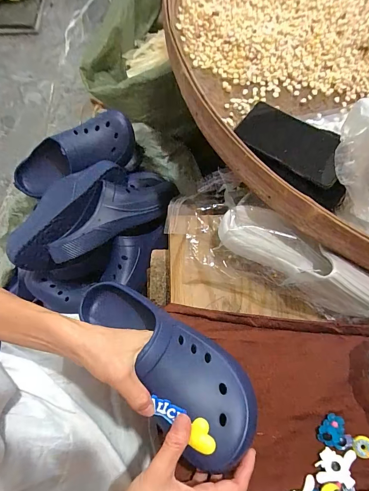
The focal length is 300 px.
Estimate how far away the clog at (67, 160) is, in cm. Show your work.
Endpoints: (14, 177), (134, 132)
Real span ≈ 28.7 cm
Span in the image = √((134 − 14)² + (177 − 132)²) = 128 px
Distance from the camera = focal length × real span ÷ span in the image = 300 × 28.7 ÷ 128 = 67.3 cm
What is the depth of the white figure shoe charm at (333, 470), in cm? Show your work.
Endpoints: (314, 464), (352, 464)
Real span ≈ 4.5 cm
Span in the image = 352 − 314 = 38 px
Distance from the camera = focal length × real span ÷ span in the image = 300 × 4.5 ÷ 38 = 35.5 cm
